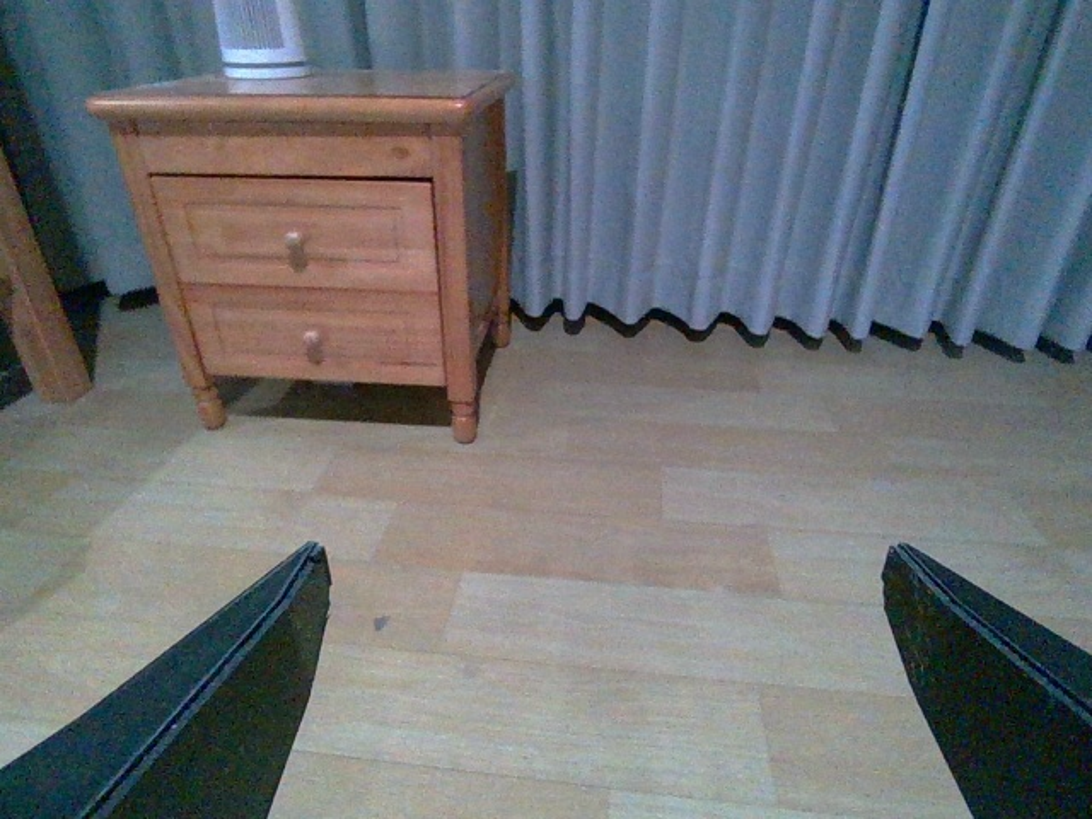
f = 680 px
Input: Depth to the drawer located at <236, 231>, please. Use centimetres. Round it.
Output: Estimated at 87 centimetres.
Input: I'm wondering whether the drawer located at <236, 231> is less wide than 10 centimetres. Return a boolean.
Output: False
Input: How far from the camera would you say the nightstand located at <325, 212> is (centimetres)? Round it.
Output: 85 centimetres from the camera.
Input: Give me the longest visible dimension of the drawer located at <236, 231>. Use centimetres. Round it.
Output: around 35 centimetres
